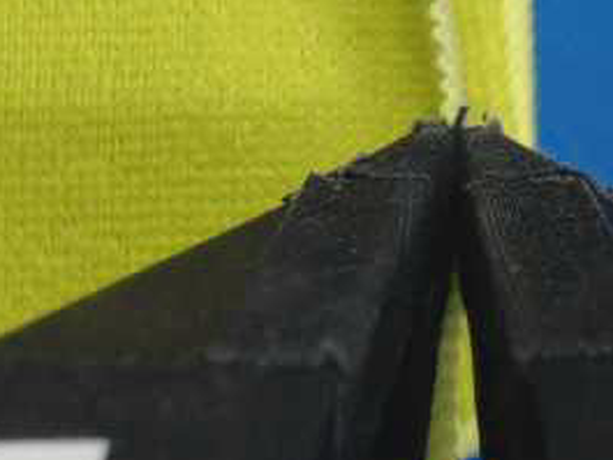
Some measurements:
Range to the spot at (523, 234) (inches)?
4.3

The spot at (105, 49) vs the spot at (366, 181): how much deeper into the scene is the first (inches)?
2.0

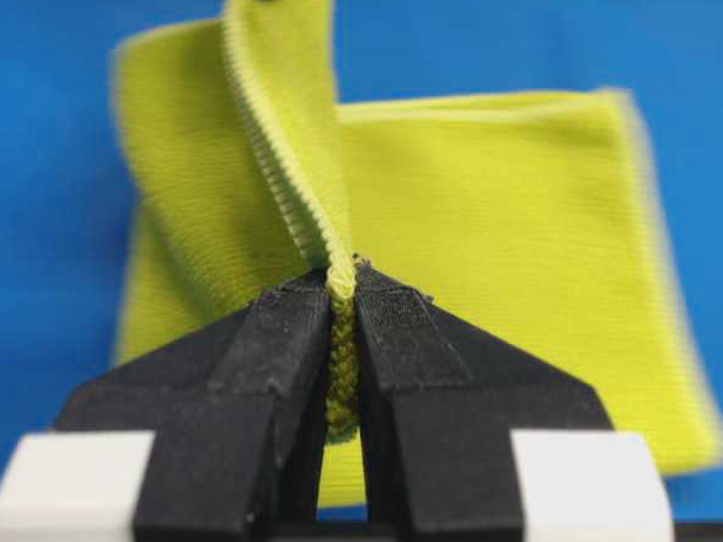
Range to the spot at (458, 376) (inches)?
3.4

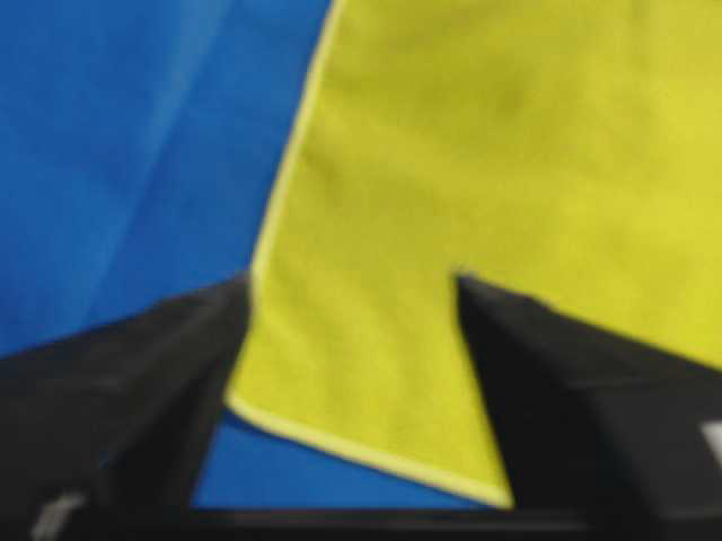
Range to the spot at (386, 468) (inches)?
9.4

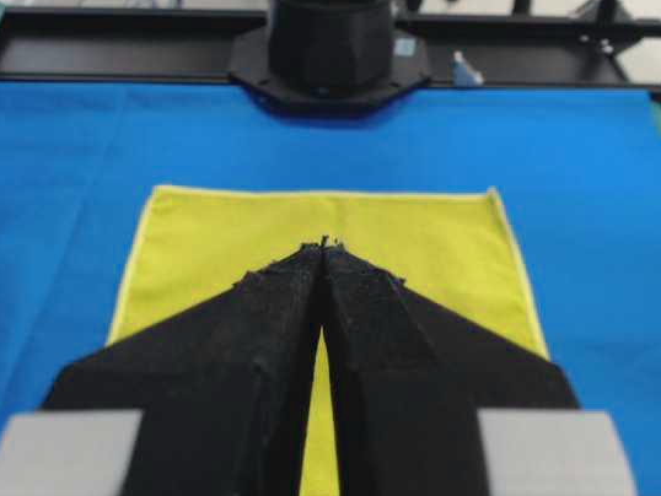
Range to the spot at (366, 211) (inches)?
23.6

